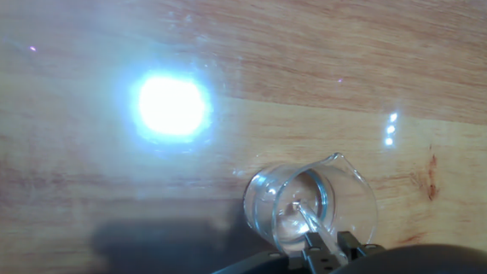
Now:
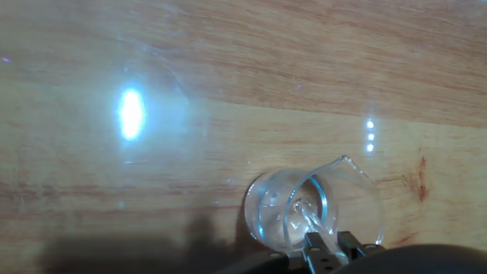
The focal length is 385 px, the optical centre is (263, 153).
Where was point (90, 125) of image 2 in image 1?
[97, 118]
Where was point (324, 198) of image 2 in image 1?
[324, 194]
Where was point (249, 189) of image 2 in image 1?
[250, 182]
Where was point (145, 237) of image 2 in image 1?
[147, 226]
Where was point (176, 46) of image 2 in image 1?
[181, 42]
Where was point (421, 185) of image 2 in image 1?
[431, 184]
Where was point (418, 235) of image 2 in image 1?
[426, 234]
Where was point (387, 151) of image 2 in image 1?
[395, 148]
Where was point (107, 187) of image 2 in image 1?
[112, 177]
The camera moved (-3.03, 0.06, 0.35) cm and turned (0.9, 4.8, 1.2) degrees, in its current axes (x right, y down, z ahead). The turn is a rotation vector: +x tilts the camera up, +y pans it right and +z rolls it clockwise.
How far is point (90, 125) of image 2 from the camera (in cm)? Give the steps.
Same point in image 1: (97, 118)
Lens distortion: small
With the camera's turn undone = (97, 118) rotated by (-0.9, -4.8, -1.2) degrees = (57, 127)
Disparity in x = 57 - 90 = -33 px
Pixels from centre = 57 - 263 = -206 px
Depth = (focal length × move right - pixels from centre × move ahead) / disparity = (385 × (-3.03) - (-206) × 0.35) / (-33) = (-1166.55 - (-72.1)) / (-33) = -1094.45 / (-33) = 33.2 cm
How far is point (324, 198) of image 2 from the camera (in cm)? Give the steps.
Same point in image 1: (324, 194)
Lens distortion: small
With the camera's turn undone = (324, 194) rotated by (-0.9, -4.8, -1.2) degrees = (292, 199)
Disparity in x = 292 - 324 = -32 px
Pixels from centre = 292 - 263 = 29 px
Depth = (focal length × move right - pixels from centre × move ahead) / disparity = (385 × (-3.03) - 29 × 0.35) / (-32) = (-1166.55 - 10.15) / (-32) = -1176.7 / (-32) = 36.8 cm
